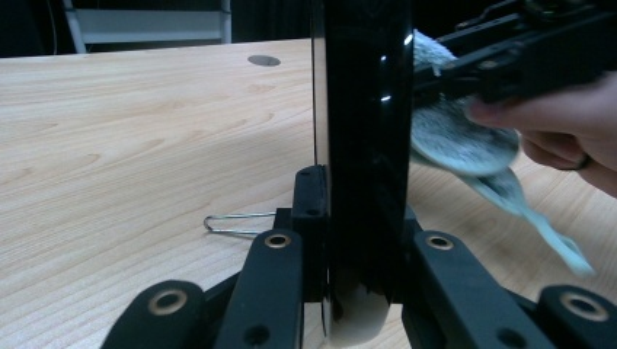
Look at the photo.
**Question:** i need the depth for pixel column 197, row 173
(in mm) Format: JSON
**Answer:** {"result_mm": 248}

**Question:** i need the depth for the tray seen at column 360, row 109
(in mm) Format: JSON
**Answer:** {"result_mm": 60}

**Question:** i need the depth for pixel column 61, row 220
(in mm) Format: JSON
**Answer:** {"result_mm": 194}

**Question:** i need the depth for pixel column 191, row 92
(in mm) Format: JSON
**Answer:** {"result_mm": 358}

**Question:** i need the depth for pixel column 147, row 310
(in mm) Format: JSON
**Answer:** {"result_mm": 55}

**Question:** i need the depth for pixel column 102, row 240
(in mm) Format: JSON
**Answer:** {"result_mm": 187}

